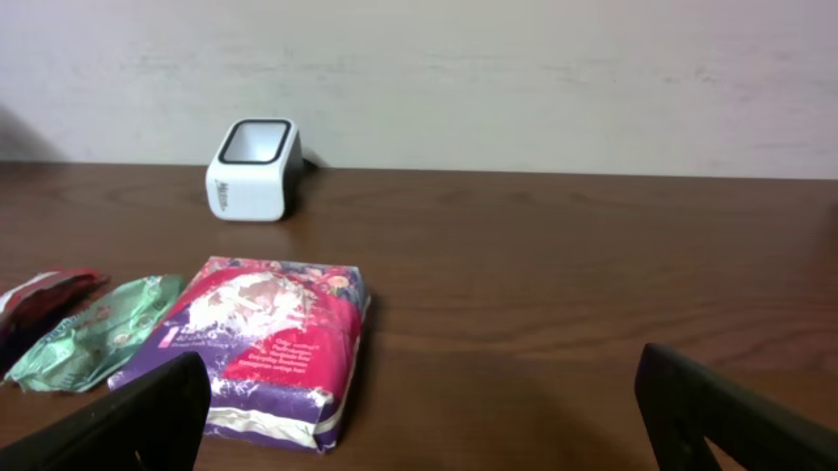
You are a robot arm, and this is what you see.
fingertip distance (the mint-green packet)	29.7 centimeters.
